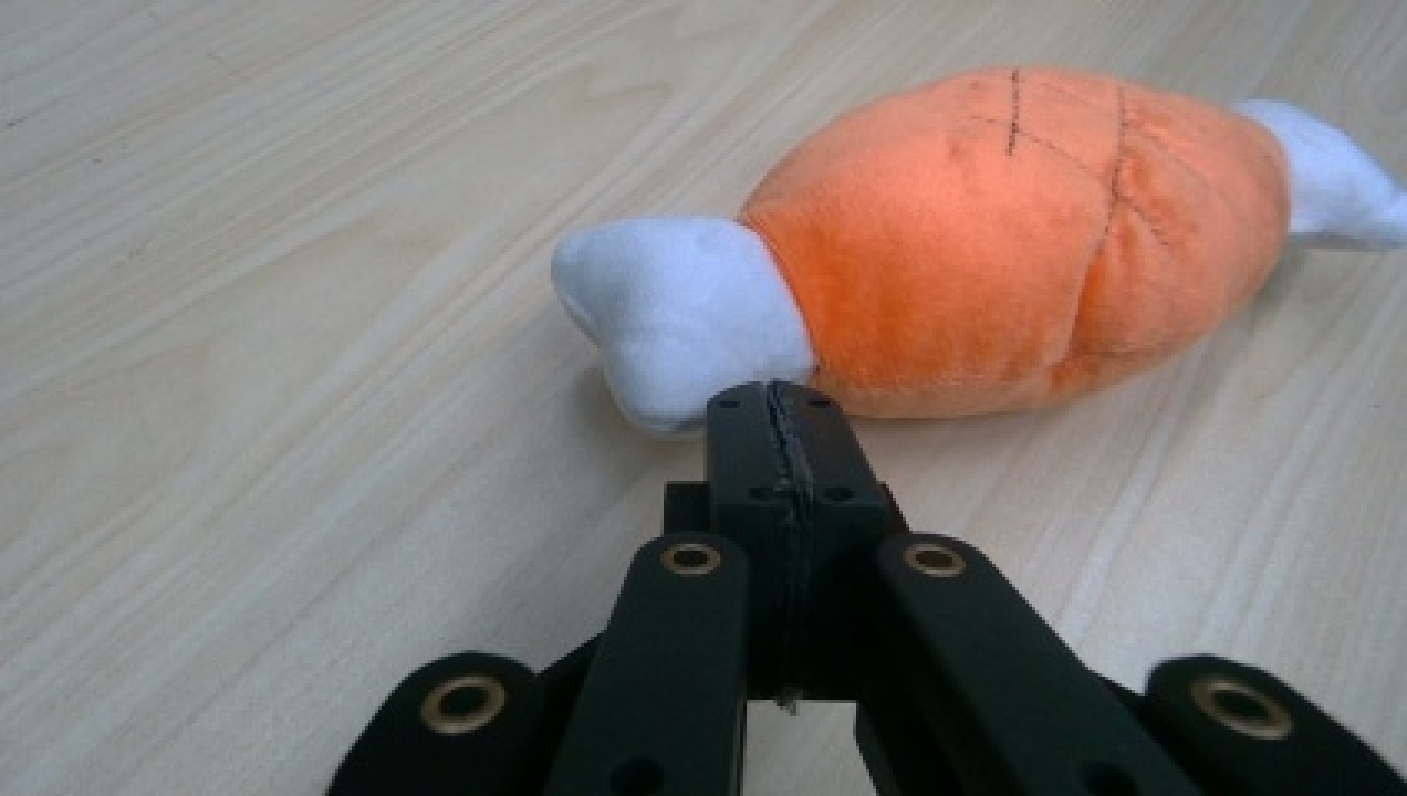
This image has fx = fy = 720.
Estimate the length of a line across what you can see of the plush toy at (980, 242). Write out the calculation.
Physical size ~ 6.2 cm
Endpoints: (929, 88), (1035, 406)
Apparent size = sqrt((1035 - 929)**2 + (406 - 88)**2) = 335 px
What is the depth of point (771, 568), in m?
0.079
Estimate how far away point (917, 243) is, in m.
0.118
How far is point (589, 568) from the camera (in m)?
0.138
